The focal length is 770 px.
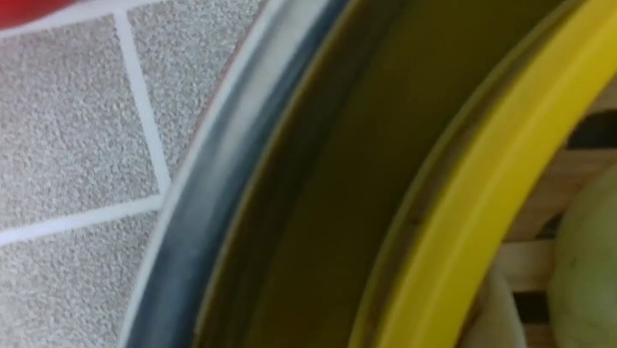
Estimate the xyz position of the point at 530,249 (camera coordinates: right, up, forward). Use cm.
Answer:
(3.4, -1.1, 11.7)

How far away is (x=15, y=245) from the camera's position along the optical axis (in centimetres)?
14.2

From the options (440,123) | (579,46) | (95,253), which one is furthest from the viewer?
(95,253)

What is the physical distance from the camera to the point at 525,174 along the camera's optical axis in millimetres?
78

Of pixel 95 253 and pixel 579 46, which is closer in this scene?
pixel 579 46

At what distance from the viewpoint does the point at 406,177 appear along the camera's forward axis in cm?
11.0

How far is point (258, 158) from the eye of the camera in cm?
8.3

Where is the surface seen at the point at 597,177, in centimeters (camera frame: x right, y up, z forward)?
(4.4, 0.0, 11.7)

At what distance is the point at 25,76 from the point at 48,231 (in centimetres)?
2.8

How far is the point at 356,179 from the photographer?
0.107 metres

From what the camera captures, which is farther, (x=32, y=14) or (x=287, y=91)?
(x=32, y=14)

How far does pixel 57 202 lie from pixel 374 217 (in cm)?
6.4

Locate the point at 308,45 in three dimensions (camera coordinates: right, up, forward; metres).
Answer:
(0.000, 0.014, 0.084)

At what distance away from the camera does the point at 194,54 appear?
14.6 cm

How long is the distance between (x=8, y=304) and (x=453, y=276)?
9.4 centimetres

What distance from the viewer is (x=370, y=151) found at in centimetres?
10.7

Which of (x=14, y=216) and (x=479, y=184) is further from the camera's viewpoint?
(x=14, y=216)

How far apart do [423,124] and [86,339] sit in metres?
0.074

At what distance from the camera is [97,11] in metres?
0.146

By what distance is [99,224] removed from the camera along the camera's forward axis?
14.3 cm

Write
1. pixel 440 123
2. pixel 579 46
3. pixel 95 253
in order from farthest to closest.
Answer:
1. pixel 95 253
2. pixel 440 123
3. pixel 579 46

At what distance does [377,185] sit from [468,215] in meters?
0.032
